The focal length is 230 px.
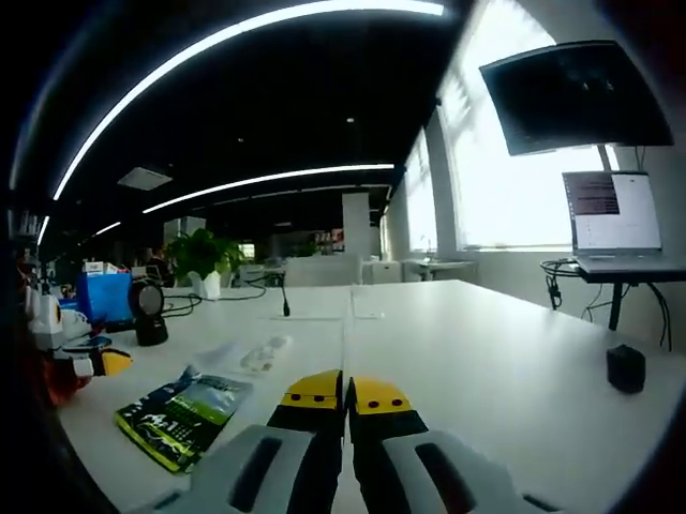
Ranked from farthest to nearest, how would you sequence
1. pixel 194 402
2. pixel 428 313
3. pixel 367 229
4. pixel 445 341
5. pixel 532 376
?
pixel 367 229, pixel 428 313, pixel 445 341, pixel 532 376, pixel 194 402

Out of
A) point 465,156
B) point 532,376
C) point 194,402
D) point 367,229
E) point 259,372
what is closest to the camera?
point 194,402

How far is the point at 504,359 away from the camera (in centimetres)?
25.6

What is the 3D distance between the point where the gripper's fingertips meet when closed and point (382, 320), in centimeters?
40.1

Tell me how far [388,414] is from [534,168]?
1.437 meters

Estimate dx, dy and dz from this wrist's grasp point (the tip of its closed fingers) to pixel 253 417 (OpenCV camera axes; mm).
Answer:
(-116, 101, 48)

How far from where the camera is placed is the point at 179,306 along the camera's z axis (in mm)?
660

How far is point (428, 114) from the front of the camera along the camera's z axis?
2435 mm

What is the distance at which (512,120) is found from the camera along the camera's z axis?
0.438 meters

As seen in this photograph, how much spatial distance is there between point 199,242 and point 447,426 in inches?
39.52

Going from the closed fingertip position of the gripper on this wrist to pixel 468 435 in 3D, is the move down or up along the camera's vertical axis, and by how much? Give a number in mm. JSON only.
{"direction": "down", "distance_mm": 96}

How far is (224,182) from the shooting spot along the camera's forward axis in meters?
3.751

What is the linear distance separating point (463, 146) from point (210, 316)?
2.247 m

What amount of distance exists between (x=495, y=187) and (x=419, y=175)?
214.1 cm

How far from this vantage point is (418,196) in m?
3.517

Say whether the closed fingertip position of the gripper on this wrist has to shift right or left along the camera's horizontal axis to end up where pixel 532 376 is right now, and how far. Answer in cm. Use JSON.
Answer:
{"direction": "right", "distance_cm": 21.0}

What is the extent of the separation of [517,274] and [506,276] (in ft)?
0.402

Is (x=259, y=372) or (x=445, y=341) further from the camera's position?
(x=445, y=341)

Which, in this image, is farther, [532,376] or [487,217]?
[487,217]

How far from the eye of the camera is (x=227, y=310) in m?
0.648

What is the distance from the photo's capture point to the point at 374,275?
3207mm

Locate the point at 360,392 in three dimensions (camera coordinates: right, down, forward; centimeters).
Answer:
(0.2, 5.6, 8.7)

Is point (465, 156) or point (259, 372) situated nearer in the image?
point (259, 372)

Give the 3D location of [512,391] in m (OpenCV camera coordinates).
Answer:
(0.177, 0.144, 0.181)

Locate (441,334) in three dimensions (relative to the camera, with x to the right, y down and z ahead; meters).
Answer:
(0.161, 0.133, 0.394)

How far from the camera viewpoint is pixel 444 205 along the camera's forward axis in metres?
2.376

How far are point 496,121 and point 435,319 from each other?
1540 mm
